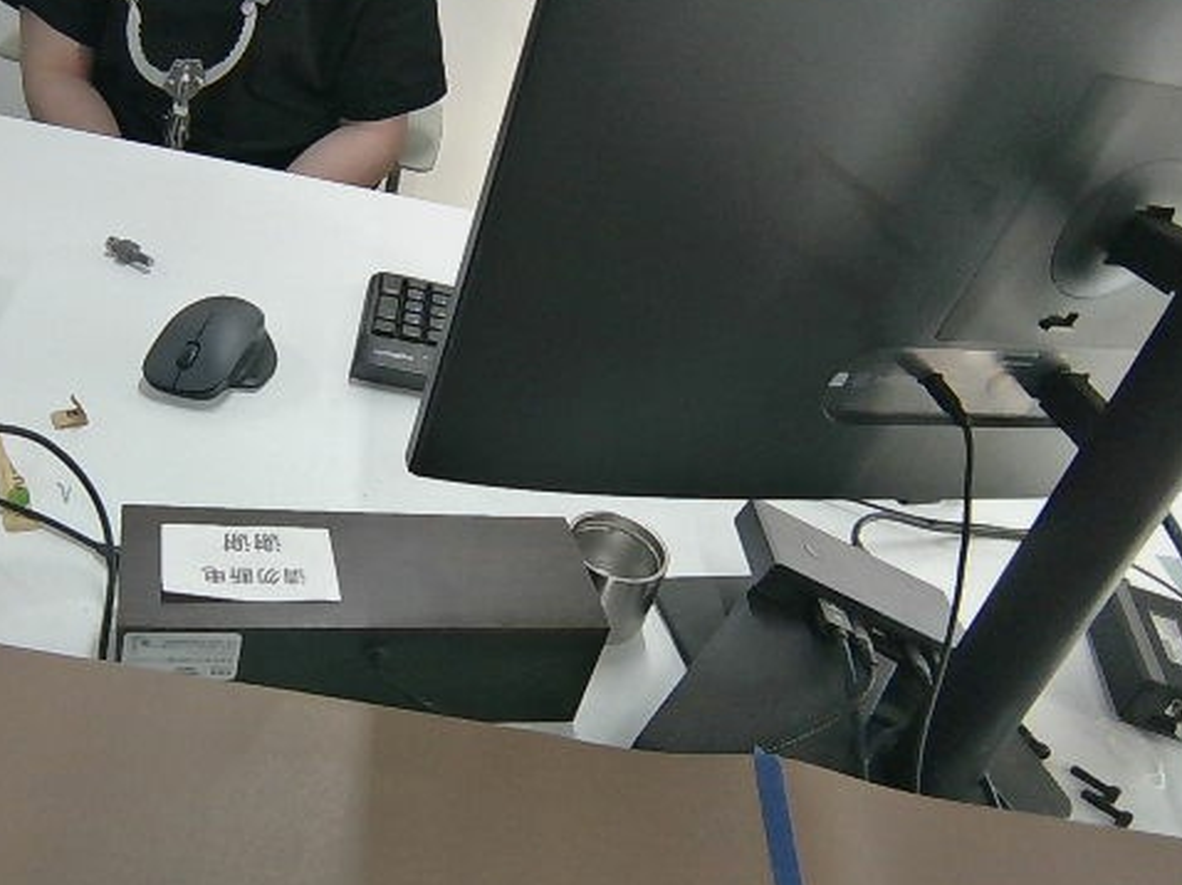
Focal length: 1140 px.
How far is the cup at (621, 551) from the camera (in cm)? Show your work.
Physical size ≈ 6.4 cm
Edges: (609, 511), (644, 620)
Size in the image = sqrt((644 - 609)^2 + (620 - 511)^2) = 114 px
Depth = focal length * physical size / size in the image = 1140 * 6.4 / 114 = 64.0 cm
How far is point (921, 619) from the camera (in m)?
0.63
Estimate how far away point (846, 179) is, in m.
0.42
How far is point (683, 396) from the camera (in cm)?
48.0
